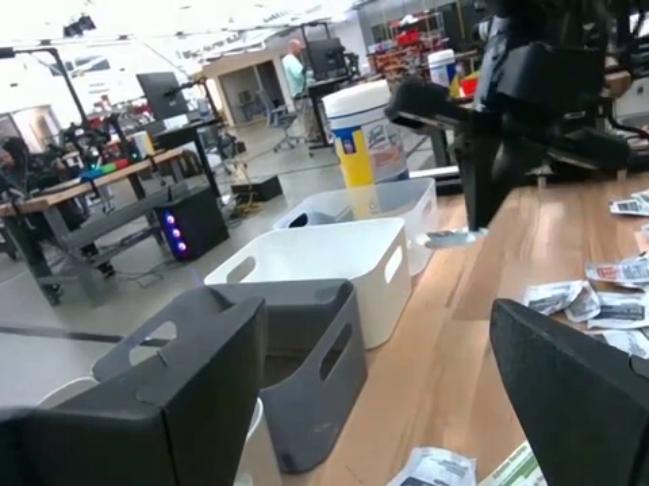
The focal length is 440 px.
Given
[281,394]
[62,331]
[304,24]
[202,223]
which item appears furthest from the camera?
[304,24]

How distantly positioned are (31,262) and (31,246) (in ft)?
0.409

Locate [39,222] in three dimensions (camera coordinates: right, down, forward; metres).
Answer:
(-2.040, -0.149, 3.237)

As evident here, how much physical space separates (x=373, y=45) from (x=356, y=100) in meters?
4.930

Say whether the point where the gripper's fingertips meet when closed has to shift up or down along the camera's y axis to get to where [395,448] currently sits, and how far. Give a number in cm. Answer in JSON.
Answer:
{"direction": "down", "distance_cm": 12.4}

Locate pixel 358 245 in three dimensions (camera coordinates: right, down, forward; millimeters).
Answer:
(41, 3, 509)

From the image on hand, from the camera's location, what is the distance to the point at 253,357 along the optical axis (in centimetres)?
9.2

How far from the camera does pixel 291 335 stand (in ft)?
1.390

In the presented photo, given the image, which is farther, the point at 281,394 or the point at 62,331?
the point at 62,331

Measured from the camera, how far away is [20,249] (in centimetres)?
333.6

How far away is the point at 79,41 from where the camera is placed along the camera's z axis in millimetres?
4728

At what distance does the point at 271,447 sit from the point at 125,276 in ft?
12.430

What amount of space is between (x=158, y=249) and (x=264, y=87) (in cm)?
258.1

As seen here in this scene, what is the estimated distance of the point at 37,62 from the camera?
366.4 cm

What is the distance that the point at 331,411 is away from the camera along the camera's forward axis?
0.314 m

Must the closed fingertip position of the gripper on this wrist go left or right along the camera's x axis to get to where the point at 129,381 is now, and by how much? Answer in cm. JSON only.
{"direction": "left", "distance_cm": 4.5}

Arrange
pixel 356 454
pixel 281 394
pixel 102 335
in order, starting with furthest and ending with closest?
pixel 102 335 > pixel 356 454 > pixel 281 394

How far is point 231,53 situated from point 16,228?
10.511 feet

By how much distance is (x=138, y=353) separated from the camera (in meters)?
0.400

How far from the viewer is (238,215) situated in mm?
4364

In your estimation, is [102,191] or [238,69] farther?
[238,69]

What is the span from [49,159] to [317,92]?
3.053 m

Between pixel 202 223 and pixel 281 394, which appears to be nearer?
pixel 281 394

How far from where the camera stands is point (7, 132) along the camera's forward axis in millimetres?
3694

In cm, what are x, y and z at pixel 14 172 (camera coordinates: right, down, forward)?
(-220.7, -50.5, 322.1)

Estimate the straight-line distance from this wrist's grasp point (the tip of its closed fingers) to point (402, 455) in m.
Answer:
0.226

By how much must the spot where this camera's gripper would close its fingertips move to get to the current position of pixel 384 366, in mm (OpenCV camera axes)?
(38, 90, 277)
